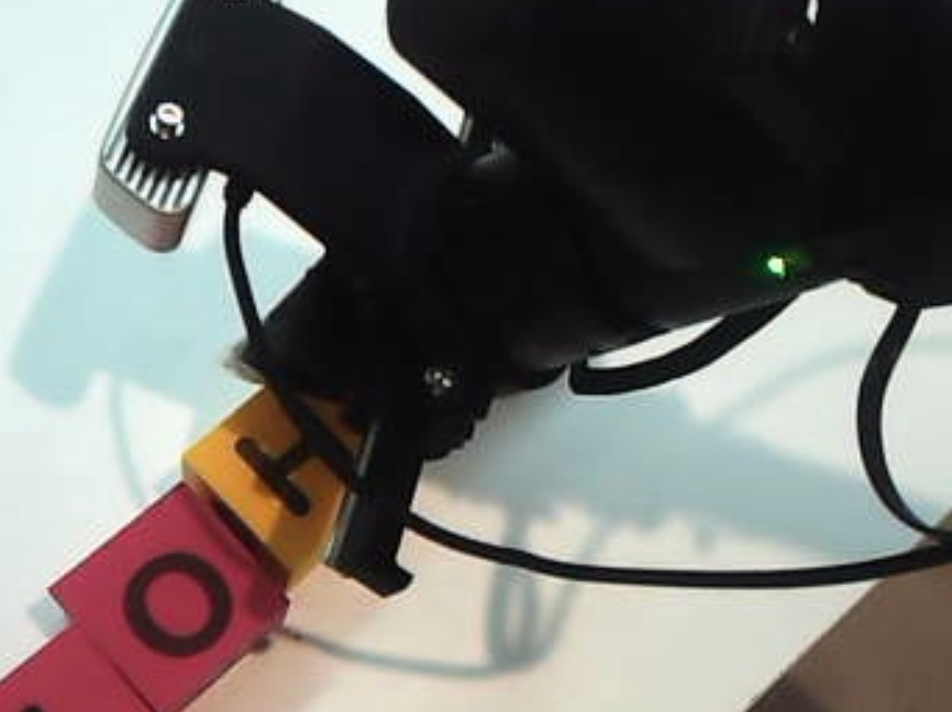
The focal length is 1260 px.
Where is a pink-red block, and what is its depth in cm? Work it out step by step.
Location: (176, 596)
Endpoints: (107, 656), (240, 538)
Apparent span = √((240 - 107)² + (656 - 538)²) = 178 px
Physical span ≈ 5.1 cm
Depth = focal length × physical span / apparent span = 1260 × 5.1 / 178 = 36.1 cm
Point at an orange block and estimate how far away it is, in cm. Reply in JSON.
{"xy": [257, 465], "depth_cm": 39.4}
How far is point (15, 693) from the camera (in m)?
0.365
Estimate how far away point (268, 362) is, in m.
0.366
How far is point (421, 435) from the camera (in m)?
0.340
